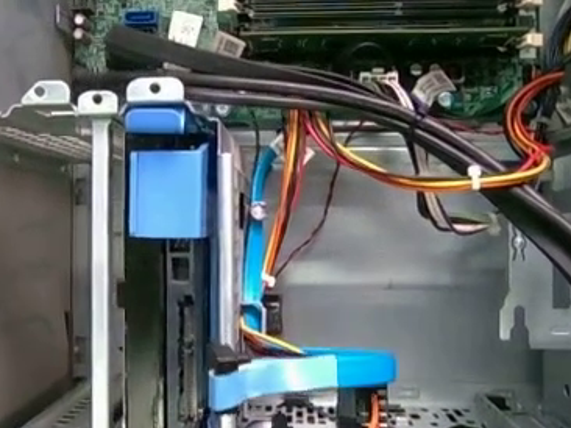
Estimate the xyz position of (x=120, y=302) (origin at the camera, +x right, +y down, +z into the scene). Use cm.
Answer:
(-5.1, 2.7, 18.6)

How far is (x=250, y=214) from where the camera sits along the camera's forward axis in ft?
0.863

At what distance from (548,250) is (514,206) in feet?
0.070

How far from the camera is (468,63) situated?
0.323 m

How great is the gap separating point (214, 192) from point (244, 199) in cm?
6.4

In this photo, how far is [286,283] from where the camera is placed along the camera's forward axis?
0.337 metres

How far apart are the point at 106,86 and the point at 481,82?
18.8 cm

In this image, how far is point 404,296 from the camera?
0.337 metres

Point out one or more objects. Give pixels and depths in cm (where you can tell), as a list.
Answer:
- disk (172, 333): 18.7 cm
- flat blue cable (298, 374)

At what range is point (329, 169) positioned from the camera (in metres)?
0.341

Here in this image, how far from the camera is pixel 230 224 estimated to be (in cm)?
19.4

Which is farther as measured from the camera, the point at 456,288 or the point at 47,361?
the point at 456,288

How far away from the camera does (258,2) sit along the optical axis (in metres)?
0.317

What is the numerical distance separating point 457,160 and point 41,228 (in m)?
0.194

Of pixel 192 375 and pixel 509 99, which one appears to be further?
pixel 509 99

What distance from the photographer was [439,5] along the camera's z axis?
31.7 centimetres

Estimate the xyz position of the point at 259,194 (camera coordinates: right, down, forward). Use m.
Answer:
(-0.011, -0.008, 0.270)
